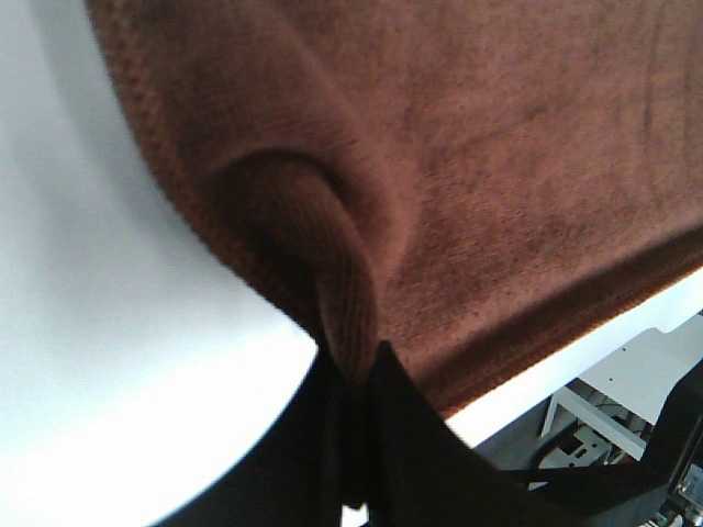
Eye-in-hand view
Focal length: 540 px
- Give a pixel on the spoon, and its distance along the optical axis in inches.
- not in this picture
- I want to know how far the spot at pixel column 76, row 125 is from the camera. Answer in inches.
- 3.7in
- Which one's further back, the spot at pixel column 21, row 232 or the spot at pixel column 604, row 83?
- the spot at pixel column 604, row 83
